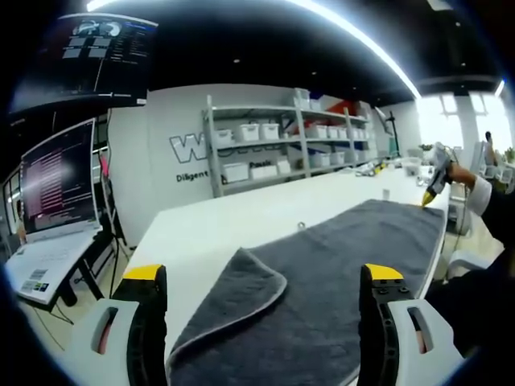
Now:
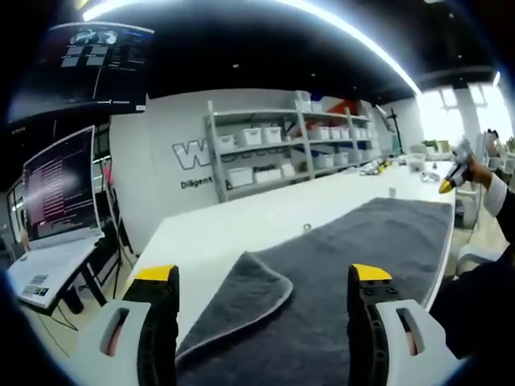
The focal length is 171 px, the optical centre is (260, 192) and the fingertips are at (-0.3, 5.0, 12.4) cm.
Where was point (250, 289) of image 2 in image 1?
[246, 285]
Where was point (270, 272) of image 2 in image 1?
[265, 268]
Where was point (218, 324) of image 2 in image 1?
[214, 317]
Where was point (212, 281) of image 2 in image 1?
[208, 276]
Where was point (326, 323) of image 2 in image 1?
[318, 318]
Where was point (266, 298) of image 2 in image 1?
[261, 294]
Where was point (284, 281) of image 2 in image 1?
[278, 277]
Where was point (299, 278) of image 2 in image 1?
[293, 275]
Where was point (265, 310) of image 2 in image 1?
[259, 305]
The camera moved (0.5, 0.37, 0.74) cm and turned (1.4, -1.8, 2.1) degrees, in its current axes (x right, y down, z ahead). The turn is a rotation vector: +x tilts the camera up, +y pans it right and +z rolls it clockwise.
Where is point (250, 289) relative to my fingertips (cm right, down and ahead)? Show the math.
Same point in image 1: (246, 285)
Lens distortion: too large to triangulate
Depth by eye ~ 23.2 cm
Right of the camera ~ -1.6 cm
Down from the camera ~ 15.0 cm
From the fingertips = (right, down, depth) - fingertips = (-1.6, 15.0, 23.2) - (-0.3, 5.0, 12.4) = (-1.3, 10.0, 10.8) cm
Between the fingers? no
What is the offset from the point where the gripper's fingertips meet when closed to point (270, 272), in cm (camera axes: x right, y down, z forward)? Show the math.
Same point in image 1: (265, 268)
Lens distortion: small
With the camera's turn undone = (265, 268) rotated by (-1.4, 1.8, -2.1) degrees = (273, 273)
Shift in x = 273 - 270 = 3 px, too small to triangulate
Depth by eye ~ 26.3 cm
Right of the camera ~ 1.7 cm
Down from the camera ~ 13.4 cm
From the fingertips = (right, down, depth) - fingertips = (1.7, 13.4, 26.3) - (-0.3, 5.0, 12.4) = (2.0, 8.4, 13.9) cm
Between the fingers? no
